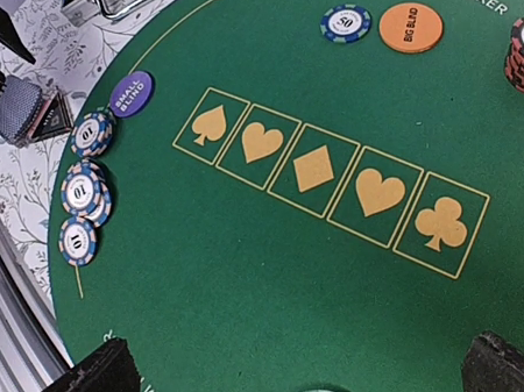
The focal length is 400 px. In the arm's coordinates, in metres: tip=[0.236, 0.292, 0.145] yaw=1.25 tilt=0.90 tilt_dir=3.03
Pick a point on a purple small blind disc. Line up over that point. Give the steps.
Purple small blind disc: pixel (132, 92)
Spot straight below the gripper: (358, 343)
Offset right in the image ~ -0.181 m
Offset up in the image ~ 0.202 m
Image right, in the arm's axes = (cos(yaw), sin(yaw)) = (cos(1.25), sin(1.25)) = (0.315, 0.949)
Image up, in the arm's axes = (-sin(yaw), cos(yaw)) = (-0.949, 0.315)
Move = offset right * image right + offset up * image up = -0.181 * (0.315, 0.949) + 0.202 * (-0.949, 0.315) = (-0.249, -0.108) m
Goal = tip + move = (0.236, 0.292) + (-0.249, -0.108) = (-0.013, 0.184) m
Distance to move = sqrt((-0.249)**2 + (-0.108)**2) = 0.271 m
Lined up already (within 0.02 m)? 0.271 >= 0.02, so no
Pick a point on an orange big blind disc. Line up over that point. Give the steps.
Orange big blind disc: pixel (410, 27)
Spot straight below the gripper: (358, 343)
Offset right in the image ~ 0.058 m
Offset up in the image ~ 0.215 m
Image right, in the arm's axes = (cos(yaw), sin(yaw)) = (cos(1.25), sin(1.25)) = (0.315, 0.949)
Image up, in the arm's axes = (-sin(yaw), cos(yaw)) = (-0.949, 0.315)
Move = offset right * image right + offset up * image up = 0.058 * (0.315, 0.949) + 0.215 * (-0.949, 0.315) = (-0.186, 0.123) m
Goal = tip + move = (0.236, 0.292) + (-0.186, 0.123) = (0.050, 0.415) m
Distance to move = sqrt((-0.186)**2 + 0.123**2) = 0.223 m
Lined up already (within 0.02 m)? 0.223 >= 0.02, so no
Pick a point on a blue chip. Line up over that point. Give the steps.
Blue chip: pixel (346, 22)
Spot straight below the gripper: (358, 343)
Offset right in the image ~ 0.010 m (as if seen from straight overhead; perspective puts the point's pixel left of the landing spot)
Offset up in the image ~ 0.230 m
Image right, in the arm's axes = (cos(yaw), sin(yaw)) = (cos(1.25), sin(1.25)) = (0.315, 0.949)
Image up, in the arm's axes = (-sin(yaw), cos(yaw)) = (-0.949, 0.315)
Move = offset right * image right + offset up * image up = 0.010 * (0.315, 0.949) + 0.230 * (-0.949, 0.315) = (-0.215, 0.082) m
Goal = tip + move = (0.236, 0.292) + (-0.215, 0.082) = (0.021, 0.374) m
Distance to move = sqrt((-0.215)**2 + 0.082**2) = 0.230 m
Lined up already (within 0.02 m)? 0.230 >= 0.02, so no
